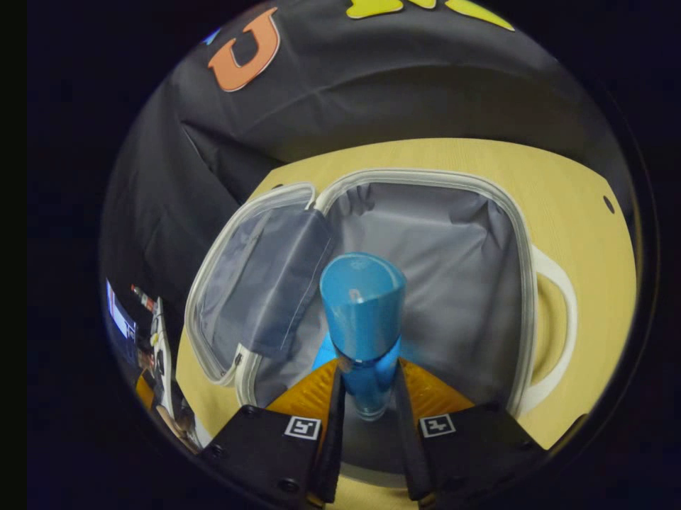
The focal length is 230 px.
In the real scene, point [542, 307] and point [456, 428] are separated by 0.230 m, point to point.
As far as I can tell, point [511, 146] is 0.347 m from the camera.
From the lens, point [384, 105] is about 0.472 m away.
